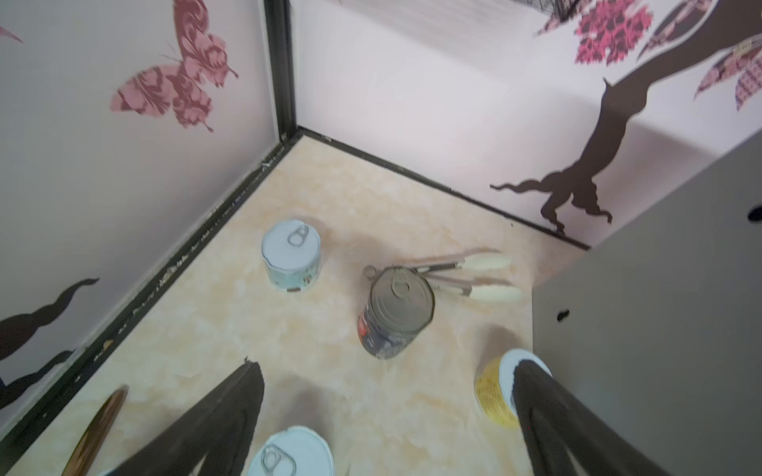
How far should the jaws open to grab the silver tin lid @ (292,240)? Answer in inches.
Probably around 2.8 inches.
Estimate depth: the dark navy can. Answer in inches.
Close to 11.1 inches.
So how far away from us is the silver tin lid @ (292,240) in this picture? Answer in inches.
Estimated at 13.9 inches.
